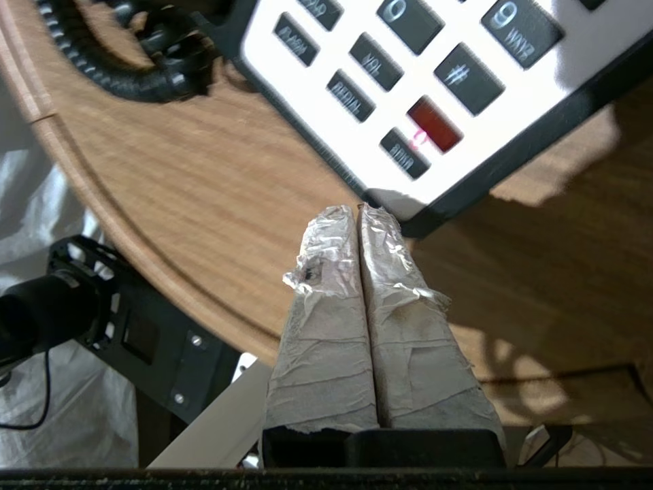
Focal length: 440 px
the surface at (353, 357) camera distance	8 centimetres
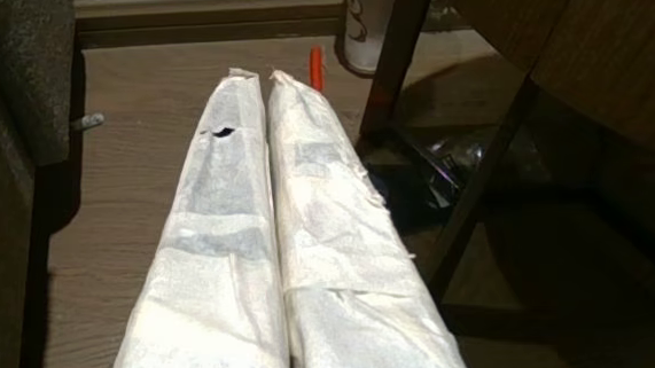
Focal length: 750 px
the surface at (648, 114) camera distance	37 centimetres
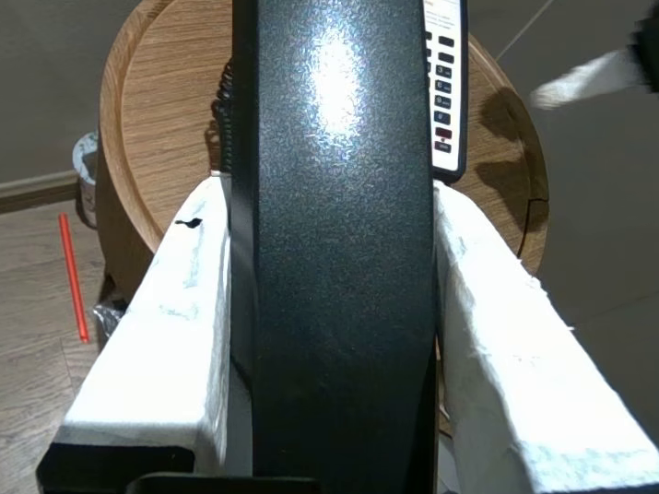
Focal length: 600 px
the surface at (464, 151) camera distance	52 centimetres
